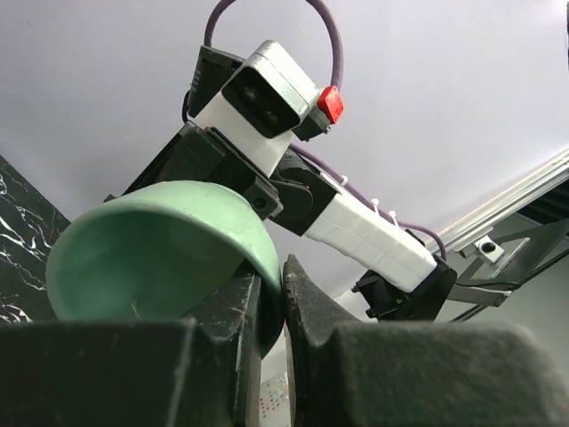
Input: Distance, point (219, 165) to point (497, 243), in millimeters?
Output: 851
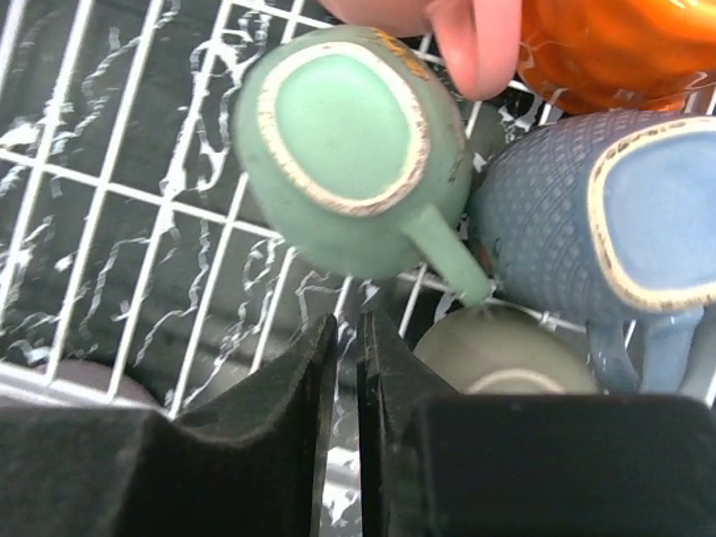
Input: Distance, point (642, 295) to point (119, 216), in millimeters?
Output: 230
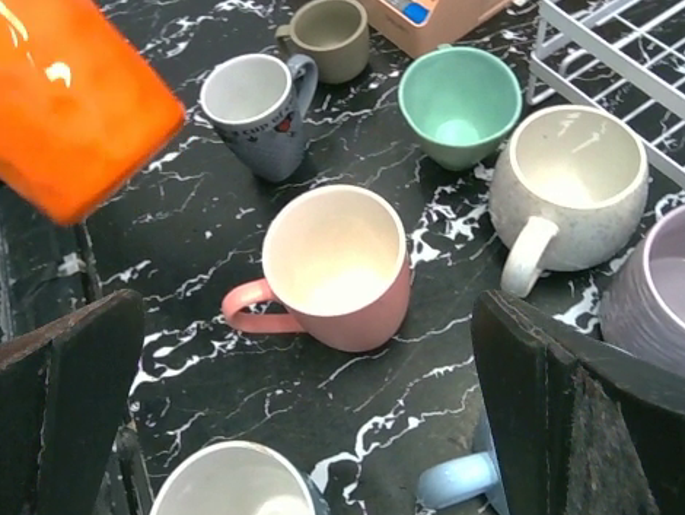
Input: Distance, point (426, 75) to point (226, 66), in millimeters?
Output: 153
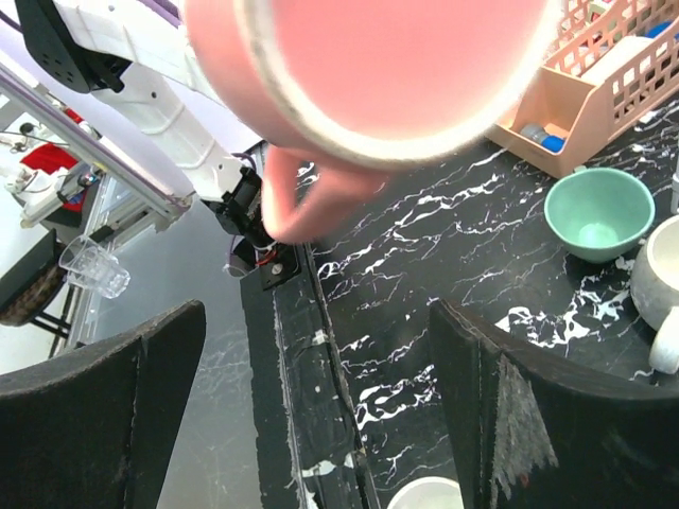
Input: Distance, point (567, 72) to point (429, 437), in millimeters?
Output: 453
